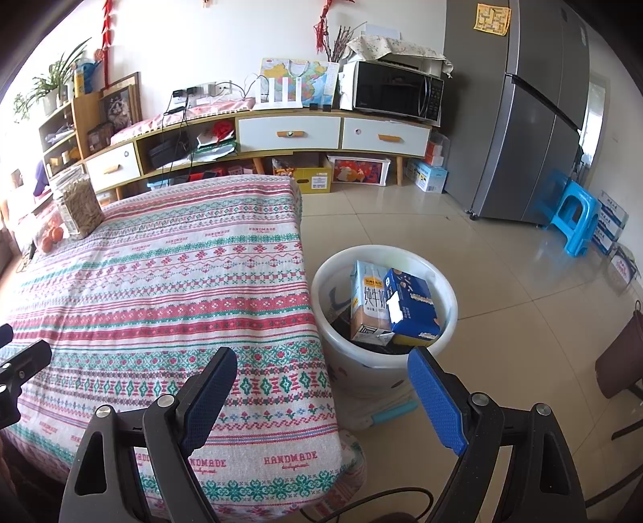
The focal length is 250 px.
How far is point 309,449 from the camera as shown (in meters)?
0.16

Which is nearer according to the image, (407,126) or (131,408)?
(131,408)

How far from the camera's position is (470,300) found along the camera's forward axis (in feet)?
2.30

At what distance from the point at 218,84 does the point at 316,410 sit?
1444 mm

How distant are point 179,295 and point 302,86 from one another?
122.1 centimetres

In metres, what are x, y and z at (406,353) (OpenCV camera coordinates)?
(0.104, 0.087, 0.289)

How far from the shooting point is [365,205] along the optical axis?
3.545ft

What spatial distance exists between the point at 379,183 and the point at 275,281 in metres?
1.17

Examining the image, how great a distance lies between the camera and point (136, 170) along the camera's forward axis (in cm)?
88.4

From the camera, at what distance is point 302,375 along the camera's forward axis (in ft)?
0.68

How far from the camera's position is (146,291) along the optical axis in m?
0.26

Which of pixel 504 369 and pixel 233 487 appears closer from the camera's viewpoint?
pixel 233 487

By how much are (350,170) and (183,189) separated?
0.94 metres

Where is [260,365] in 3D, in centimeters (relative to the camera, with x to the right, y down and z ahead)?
(-5.7, 7.5, 21.2)

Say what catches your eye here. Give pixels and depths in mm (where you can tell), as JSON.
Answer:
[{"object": "milk carton", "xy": [368, 306], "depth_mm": 285}, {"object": "white trash bucket", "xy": [446, 298], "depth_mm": 293}, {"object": "blue stool", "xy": [573, 217]}, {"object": "brown chair", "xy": [621, 358]}, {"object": "TV cabinet", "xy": [289, 133], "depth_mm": 962}, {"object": "blue box", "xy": [414, 306], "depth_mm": 272}]

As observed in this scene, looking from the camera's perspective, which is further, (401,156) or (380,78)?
(401,156)

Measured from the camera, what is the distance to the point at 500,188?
0.93 m

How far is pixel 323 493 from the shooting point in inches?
5.28
